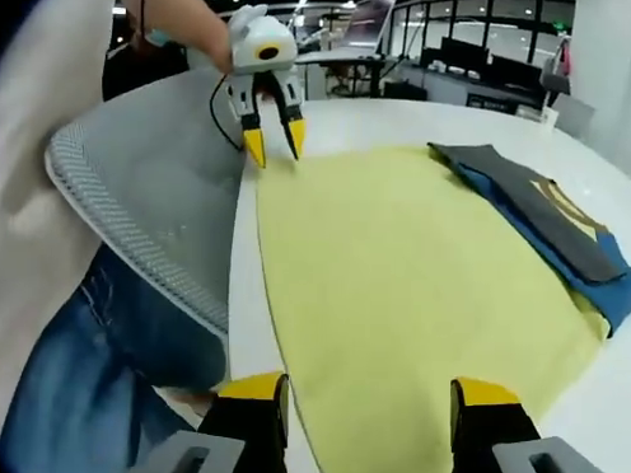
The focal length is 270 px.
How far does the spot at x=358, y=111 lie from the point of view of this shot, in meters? approximately 0.568 meters
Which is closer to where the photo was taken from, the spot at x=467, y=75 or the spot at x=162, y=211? the spot at x=162, y=211
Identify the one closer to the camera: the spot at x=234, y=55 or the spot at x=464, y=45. the spot at x=234, y=55
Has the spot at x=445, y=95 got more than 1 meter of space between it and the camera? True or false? true
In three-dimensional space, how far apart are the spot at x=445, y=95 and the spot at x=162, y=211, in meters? approximately 2.568 meters
